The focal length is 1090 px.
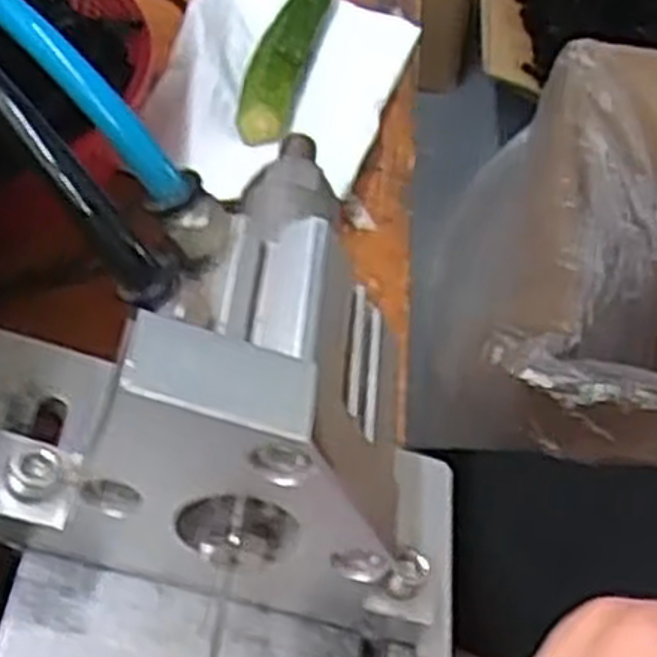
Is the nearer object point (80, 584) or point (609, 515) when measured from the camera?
point (80, 584)

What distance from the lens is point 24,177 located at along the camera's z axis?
0.35 m

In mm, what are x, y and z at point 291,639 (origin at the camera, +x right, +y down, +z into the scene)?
(-9, 73, 257)

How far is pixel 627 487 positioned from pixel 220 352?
33.8cm

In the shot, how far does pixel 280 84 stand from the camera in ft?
1.33

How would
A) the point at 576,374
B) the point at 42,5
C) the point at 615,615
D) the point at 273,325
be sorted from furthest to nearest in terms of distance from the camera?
1. the point at 576,374
2. the point at 42,5
3. the point at 273,325
4. the point at 615,615

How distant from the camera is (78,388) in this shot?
0.27 m

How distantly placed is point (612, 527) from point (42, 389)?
0.31 metres

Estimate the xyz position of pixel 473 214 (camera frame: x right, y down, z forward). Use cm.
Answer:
(13.4, -10.5, 99.7)

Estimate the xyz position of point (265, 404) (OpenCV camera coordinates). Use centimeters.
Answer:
(-1.2, 1.5, 21.0)

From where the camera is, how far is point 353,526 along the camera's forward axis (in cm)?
23.0

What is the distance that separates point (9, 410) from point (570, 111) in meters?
0.69

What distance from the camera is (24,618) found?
0.24m

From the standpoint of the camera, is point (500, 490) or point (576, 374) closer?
point (500, 490)

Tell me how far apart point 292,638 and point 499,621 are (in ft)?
0.78

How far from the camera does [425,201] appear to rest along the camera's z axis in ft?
4.83

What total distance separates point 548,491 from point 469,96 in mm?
1060

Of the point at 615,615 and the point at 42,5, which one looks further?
the point at 42,5

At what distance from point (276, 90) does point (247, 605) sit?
21.2 centimetres

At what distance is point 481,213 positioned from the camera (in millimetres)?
994

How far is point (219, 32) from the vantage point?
1.412ft

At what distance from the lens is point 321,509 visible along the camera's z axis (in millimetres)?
226

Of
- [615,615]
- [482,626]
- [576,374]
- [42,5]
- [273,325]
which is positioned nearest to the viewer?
[615,615]
